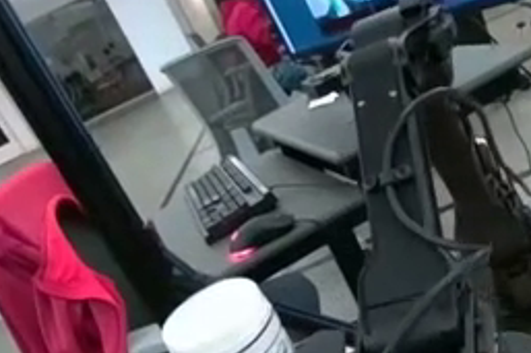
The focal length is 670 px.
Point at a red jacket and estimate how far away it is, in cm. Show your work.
Location: (56, 300)
Opposite edges: (13, 337), (115, 286)
Apparent size = sqrt((115 - 13)^2 + (337 - 286)^2) = 114 px
Physical size: about 24.2 cm
Depth = focal length * physical size / apparent size = 670 * 24.2 / 114 = 142.2 cm
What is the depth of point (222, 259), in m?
1.159
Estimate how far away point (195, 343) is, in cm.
62.2
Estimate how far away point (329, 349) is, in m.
0.096
